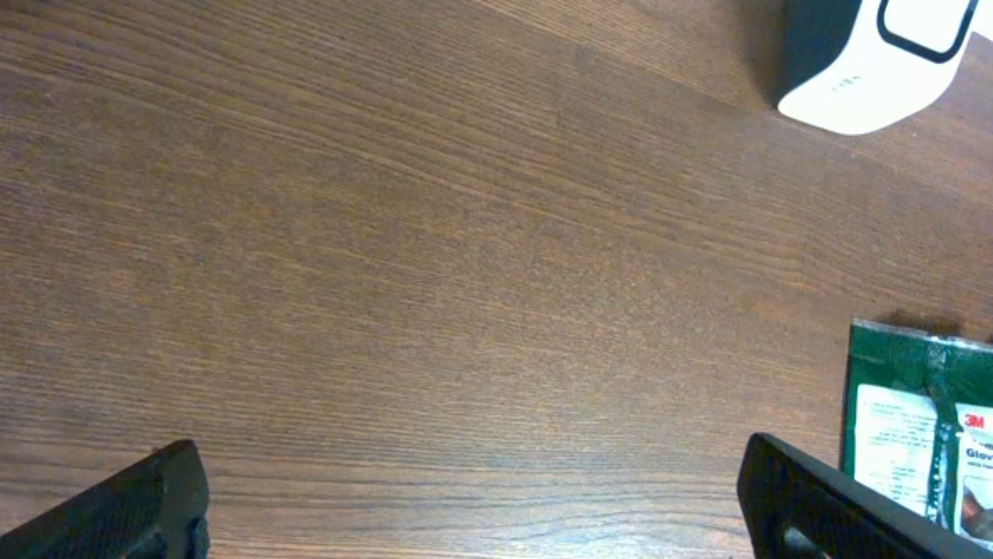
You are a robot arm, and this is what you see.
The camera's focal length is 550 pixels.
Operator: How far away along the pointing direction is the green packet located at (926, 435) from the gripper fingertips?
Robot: 0.206 m forward.
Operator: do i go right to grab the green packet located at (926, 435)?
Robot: yes
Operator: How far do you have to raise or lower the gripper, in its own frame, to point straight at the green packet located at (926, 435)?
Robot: 0.183 m down.
